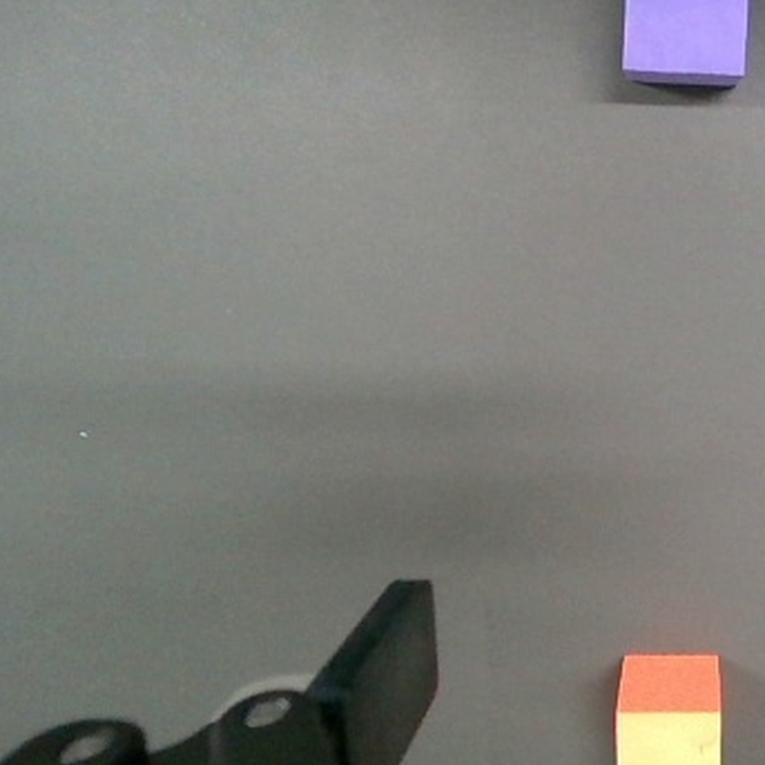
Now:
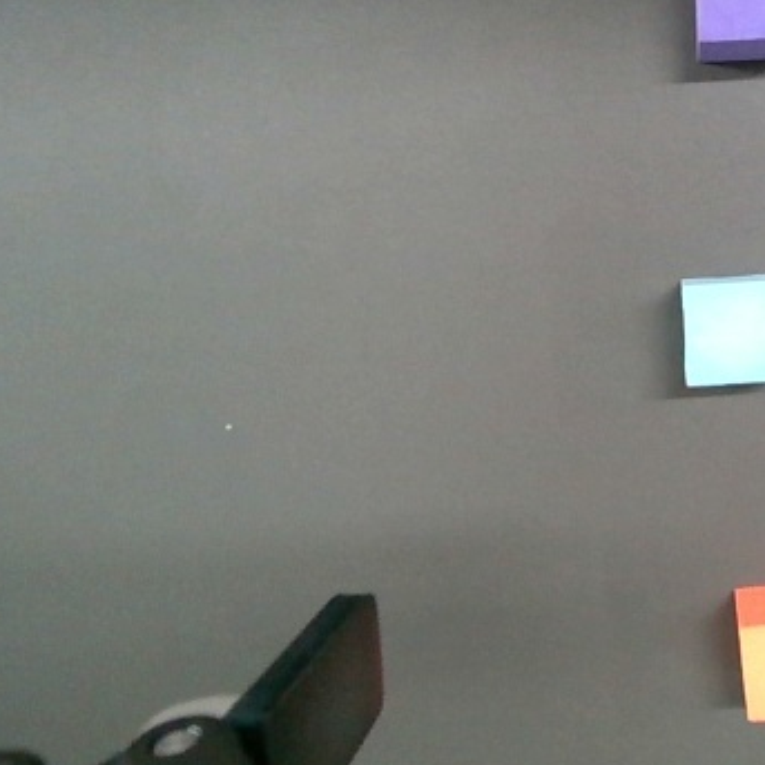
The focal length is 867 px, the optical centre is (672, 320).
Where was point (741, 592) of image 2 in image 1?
[630, 660]
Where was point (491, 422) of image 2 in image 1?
[373, 457]
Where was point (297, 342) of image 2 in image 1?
[163, 351]
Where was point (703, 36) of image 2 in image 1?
[630, 65]
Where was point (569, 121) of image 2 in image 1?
[479, 134]
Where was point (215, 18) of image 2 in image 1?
out of view
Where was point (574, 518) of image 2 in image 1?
[457, 566]
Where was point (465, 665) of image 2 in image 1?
hidden
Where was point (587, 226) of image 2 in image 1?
[492, 254]
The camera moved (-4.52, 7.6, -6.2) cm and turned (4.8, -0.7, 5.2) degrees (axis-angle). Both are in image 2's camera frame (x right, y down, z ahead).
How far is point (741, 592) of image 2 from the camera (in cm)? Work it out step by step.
Match in image 1: (630, 660)
Lens distortion: small
Without the rotation = (630, 660) rotated by (-4.8, 0.7, -5.2) degrees = (675, 749)
Shift in y = 749 - 592 = 157 px
Pixels from centre = 749 - 320 = 429 px
Depth = (focal length × move down - pixels from centre × move ahead) / shift = (867 × 7.6 - 429 × (-6.2)) / 157 = (6589.2 - (-2659.8)) / 157 = 9249 / 157 = 58.9 cm
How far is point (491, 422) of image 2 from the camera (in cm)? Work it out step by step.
Match in image 1: (373, 457)
Lens distortion: small
Without the rotation = (373, 457) rotated by (-4.8, 0.7, -5.2) degrees = (397, 558)
Shift in y = 558 - 422 = 136 px
Pixels from centre = 558 - 320 = 238 px
Depth = (focal length × move down - pixels from centre × move ahead) / shift = (867 × 7.6 - 238 × (-6.2)) / 136 = (6589.2 - (-1475.6)) / 136 = 8064.8 / 136 = 59.3 cm
